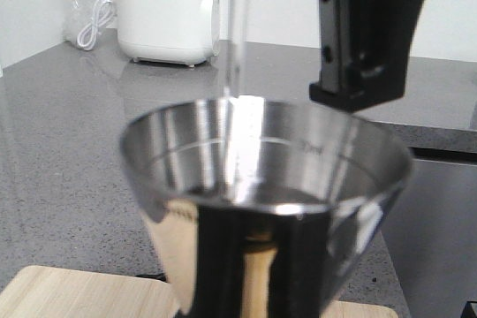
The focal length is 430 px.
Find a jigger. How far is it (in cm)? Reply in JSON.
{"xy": [263, 194], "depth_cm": 10.6}
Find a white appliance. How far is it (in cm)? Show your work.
Position in the image: (173, 31)
Endpoints: (117, 33), (218, 33)
Span in the image = 218 - 117 = 101 px
Real span ≈ 21.2 cm
Depth = focal length * real span / span in the image = 430 * 21.2 / 101 = 90.3 cm
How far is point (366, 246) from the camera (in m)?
0.070
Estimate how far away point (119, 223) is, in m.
0.422
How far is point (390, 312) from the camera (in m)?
0.319
